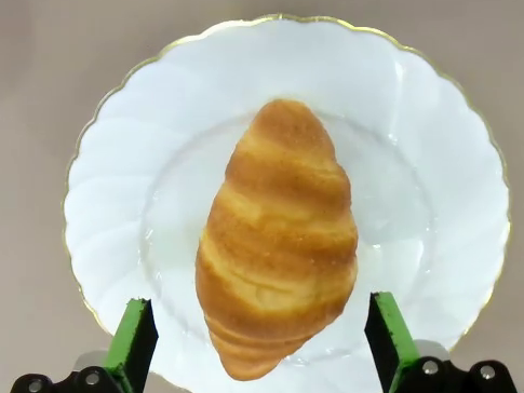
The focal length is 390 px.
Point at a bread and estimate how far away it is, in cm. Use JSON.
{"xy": [277, 235], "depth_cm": 13.8}
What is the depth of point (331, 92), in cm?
14.6
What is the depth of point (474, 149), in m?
0.145
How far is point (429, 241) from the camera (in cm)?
17.0
